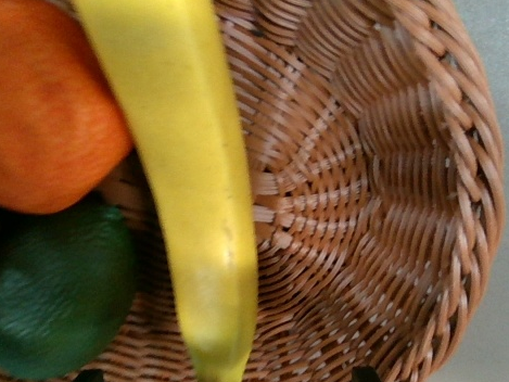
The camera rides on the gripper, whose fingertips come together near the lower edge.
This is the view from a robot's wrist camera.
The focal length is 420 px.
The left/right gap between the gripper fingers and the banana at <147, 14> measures 2 centimeters left.
